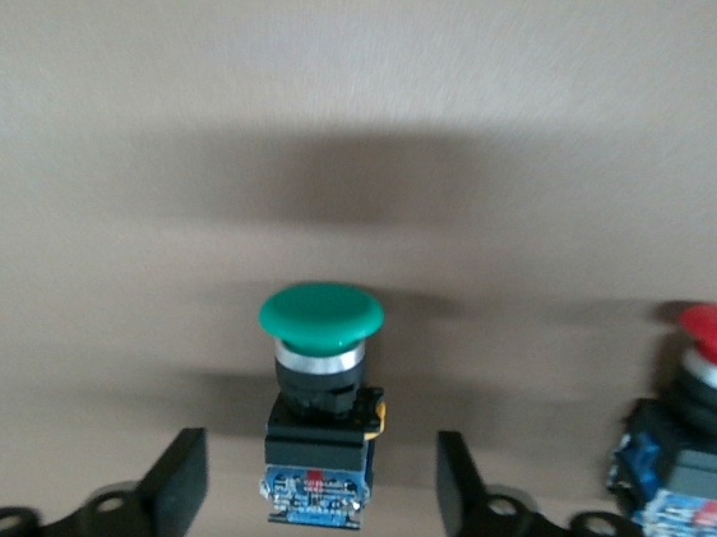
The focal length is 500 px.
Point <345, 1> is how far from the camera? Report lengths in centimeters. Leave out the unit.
15.1
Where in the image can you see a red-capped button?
<712, 424>
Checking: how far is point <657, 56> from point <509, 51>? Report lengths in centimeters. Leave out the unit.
4.4
